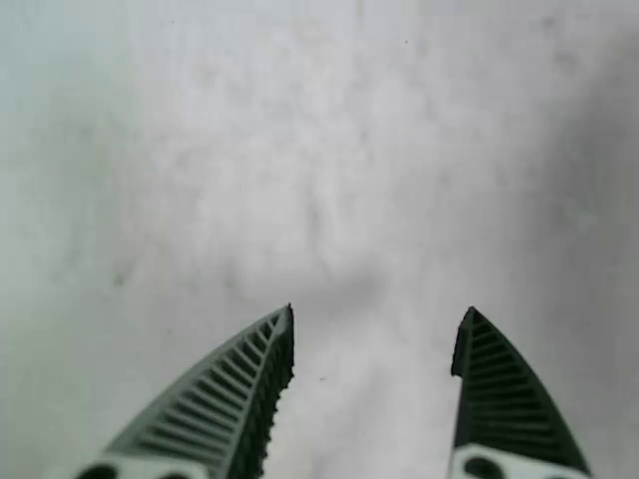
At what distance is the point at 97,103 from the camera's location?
0.189 m

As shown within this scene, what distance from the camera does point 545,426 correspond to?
0.278ft

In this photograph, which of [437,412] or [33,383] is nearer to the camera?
[437,412]

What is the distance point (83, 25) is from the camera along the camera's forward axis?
7.63 inches

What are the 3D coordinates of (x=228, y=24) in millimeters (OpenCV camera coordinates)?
(-37, -88, 184)

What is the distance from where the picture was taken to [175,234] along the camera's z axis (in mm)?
179

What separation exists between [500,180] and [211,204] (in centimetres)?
10.9

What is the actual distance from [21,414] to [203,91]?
149 mm

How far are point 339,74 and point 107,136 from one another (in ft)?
0.324

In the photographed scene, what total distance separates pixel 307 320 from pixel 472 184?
0.258 feet

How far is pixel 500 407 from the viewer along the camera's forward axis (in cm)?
9.0

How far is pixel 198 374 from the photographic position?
98 mm

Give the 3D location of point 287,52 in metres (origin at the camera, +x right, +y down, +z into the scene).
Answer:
(-0.013, -0.074, 0.179)

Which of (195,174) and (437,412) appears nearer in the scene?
(437,412)

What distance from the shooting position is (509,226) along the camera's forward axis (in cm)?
16.1

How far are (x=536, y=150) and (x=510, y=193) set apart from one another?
0.70 inches

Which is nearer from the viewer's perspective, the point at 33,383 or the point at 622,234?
the point at 622,234

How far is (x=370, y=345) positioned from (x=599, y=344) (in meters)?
0.076

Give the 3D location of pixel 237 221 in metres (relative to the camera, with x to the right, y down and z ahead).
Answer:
(-0.032, -0.008, 0.175)

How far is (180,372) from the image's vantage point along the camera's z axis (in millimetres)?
172

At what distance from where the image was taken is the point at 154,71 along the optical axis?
0.187 metres
